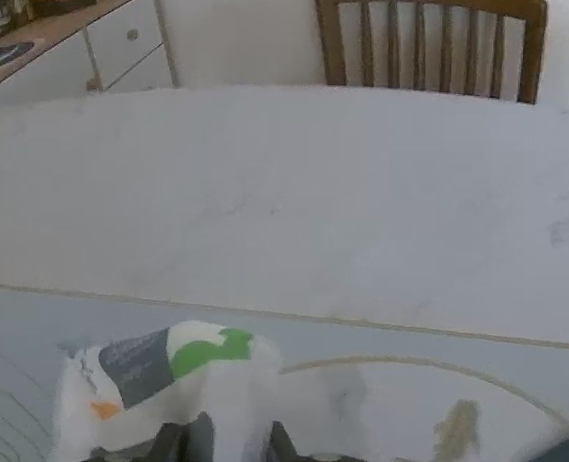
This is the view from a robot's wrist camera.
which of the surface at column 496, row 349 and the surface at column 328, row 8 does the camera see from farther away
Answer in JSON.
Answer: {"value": "surface at column 328, row 8"}
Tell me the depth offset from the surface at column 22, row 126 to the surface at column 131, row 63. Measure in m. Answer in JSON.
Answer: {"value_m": 0.487}
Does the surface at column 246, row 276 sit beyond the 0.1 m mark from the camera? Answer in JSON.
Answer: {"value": true}
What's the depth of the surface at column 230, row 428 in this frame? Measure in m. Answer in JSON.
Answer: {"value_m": 0.116}
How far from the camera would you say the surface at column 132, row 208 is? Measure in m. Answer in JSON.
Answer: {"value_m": 0.380}
